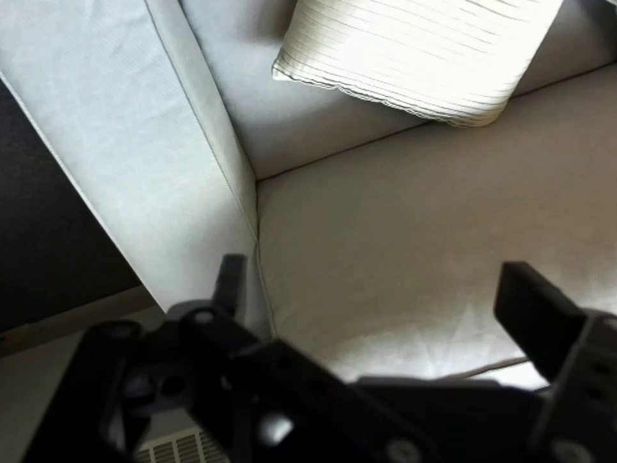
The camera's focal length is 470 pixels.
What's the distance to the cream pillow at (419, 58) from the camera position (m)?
0.690 m.
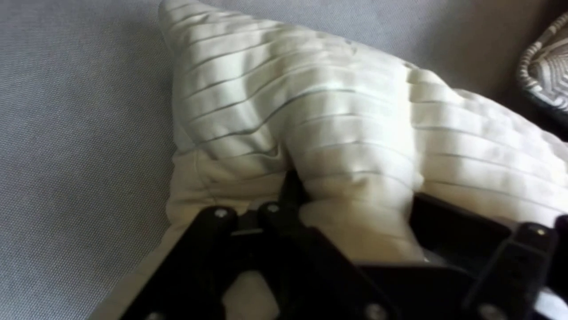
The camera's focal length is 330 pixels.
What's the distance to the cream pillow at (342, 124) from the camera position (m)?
0.147 m.
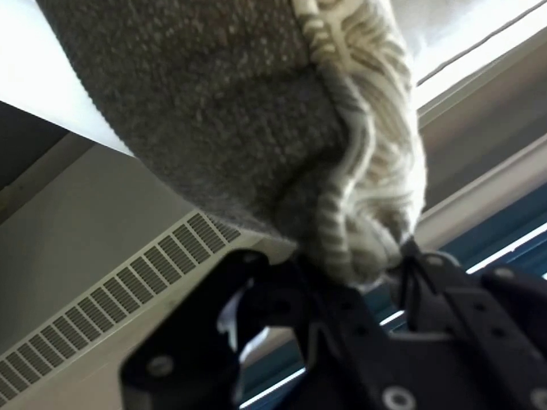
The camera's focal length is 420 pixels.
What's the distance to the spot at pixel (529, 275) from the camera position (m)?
0.117 m.
